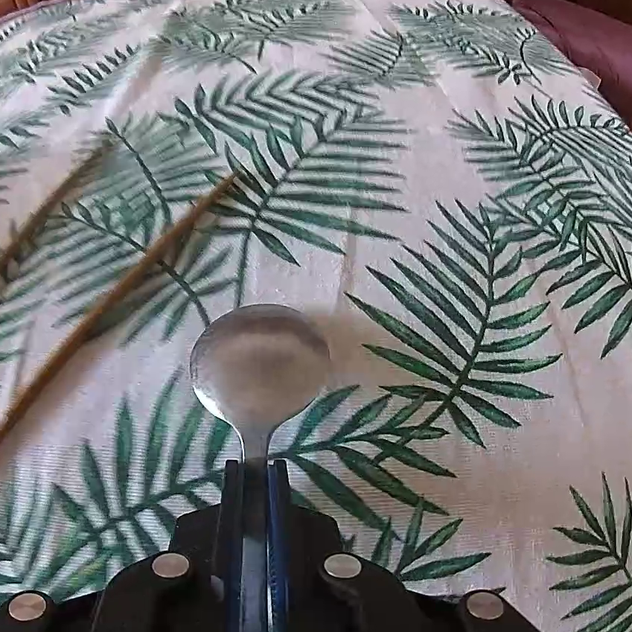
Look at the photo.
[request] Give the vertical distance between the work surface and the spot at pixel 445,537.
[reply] 0.000 metres
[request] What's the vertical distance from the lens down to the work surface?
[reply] 0.136 metres
